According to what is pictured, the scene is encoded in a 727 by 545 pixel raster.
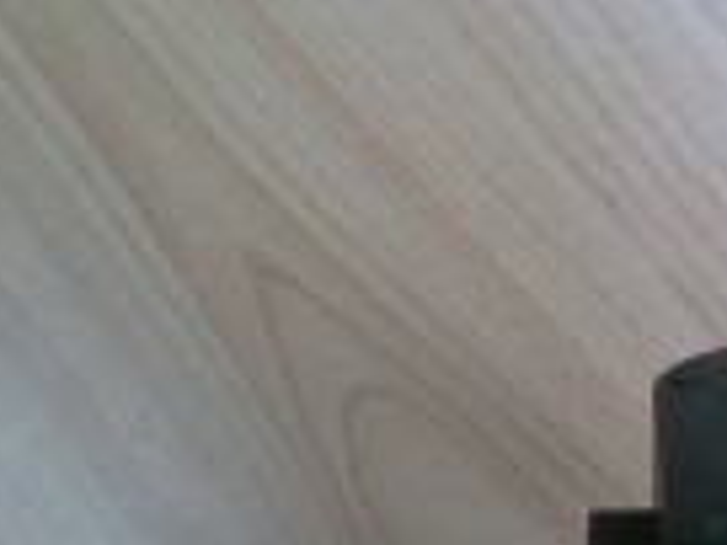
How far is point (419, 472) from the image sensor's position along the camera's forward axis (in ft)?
0.685

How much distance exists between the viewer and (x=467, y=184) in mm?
214

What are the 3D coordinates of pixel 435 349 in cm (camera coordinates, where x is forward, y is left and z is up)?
(21.2, -1.3, -1.4)

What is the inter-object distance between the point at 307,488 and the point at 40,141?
8.3cm

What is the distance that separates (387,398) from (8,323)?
0.073 meters

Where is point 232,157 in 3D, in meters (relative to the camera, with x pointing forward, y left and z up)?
(0.229, 0.022, 0.021)

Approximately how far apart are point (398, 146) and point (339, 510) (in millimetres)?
67

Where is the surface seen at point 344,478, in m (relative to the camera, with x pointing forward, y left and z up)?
(0.213, 0.003, -0.037)

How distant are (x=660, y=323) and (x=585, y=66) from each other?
0.049 meters

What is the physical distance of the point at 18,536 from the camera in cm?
23.0

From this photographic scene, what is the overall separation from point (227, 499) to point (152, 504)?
1.4 cm

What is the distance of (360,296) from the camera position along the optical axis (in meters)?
0.217

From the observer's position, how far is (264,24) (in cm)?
23.1

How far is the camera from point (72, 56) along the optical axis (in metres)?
0.242

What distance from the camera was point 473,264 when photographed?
21.2 centimetres

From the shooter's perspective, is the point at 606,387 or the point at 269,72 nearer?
the point at 606,387

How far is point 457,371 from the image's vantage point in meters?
0.210

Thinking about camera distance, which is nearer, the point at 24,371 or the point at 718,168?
the point at 718,168

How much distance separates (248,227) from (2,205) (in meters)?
0.048

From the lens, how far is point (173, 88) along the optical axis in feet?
0.771

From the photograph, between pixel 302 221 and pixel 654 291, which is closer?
pixel 654 291
